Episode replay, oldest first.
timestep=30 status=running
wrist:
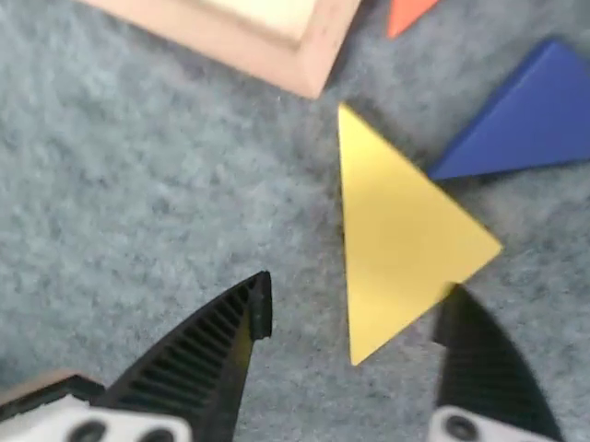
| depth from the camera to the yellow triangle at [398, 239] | 13.0 centimetres. |
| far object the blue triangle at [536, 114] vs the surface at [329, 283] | The surface at [329, 283]. |
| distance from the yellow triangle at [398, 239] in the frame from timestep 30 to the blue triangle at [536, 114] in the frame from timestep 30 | 5.2 centimetres. |
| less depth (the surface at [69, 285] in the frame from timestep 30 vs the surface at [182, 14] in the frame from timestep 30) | The surface at [182, 14] in the frame from timestep 30. |
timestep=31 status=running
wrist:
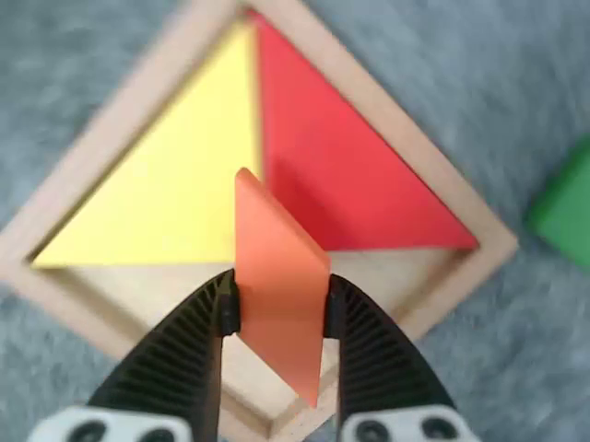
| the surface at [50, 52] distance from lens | 12.3 centimetres. |
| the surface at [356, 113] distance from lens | 12.5 centimetres. |
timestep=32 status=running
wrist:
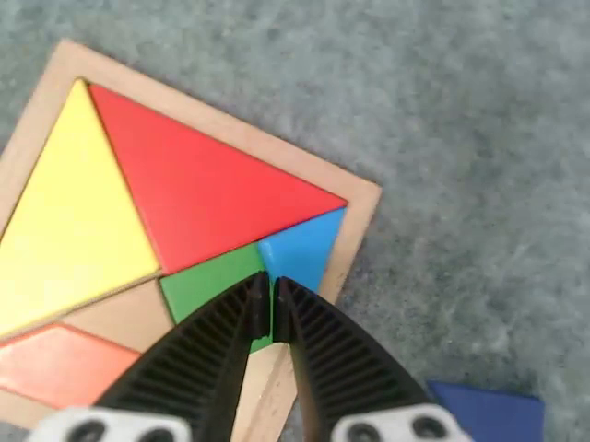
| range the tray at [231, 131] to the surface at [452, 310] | 11.1 centimetres. |
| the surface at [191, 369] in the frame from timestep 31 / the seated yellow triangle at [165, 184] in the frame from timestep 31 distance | 5.9 centimetres. |
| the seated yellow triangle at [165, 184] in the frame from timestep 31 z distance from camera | 12.6 centimetres. |
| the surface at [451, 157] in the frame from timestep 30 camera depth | 12.5 centimetres. |
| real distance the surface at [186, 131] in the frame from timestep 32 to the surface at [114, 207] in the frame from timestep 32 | 3.5 centimetres. |
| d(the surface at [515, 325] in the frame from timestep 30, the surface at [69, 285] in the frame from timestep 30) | 16.9 centimetres. |
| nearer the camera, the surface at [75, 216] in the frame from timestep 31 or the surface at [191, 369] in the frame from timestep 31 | The surface at [191, 369] in the frame from timestep 31. |
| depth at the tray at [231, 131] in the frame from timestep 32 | 14.9 centimetres. |
